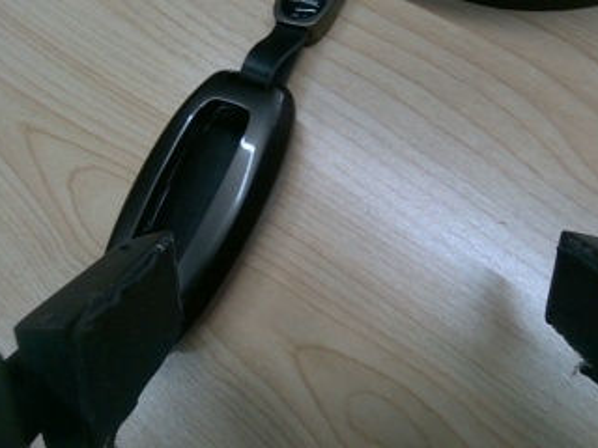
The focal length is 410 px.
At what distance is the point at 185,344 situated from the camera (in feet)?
0.408

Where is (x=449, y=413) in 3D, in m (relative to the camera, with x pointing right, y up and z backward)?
(0.041, -0.051, -0.106)

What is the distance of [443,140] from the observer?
0.127 metres

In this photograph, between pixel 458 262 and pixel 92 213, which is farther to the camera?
pixel 92 213

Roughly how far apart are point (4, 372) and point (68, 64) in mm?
144

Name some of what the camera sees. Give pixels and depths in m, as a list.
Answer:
- fob (200, 176): 0.121 m

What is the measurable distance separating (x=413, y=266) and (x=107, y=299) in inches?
3.27

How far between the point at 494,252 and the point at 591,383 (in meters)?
0.042

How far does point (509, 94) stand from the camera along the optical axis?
127 millimetres

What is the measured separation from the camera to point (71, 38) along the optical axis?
0.166m

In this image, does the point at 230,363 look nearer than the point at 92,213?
Yes

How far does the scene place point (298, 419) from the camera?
11.3 centimetres

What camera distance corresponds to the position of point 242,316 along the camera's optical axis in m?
0.124

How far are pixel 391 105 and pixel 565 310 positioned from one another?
0.082 m

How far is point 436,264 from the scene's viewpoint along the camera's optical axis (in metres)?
0.117

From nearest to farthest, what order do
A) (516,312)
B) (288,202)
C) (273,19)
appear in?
(516,312)
(288,202)
(273,19)

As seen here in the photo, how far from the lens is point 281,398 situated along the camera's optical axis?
0.115m

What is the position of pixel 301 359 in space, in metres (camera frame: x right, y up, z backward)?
(0.001, -0.039, -0.117)
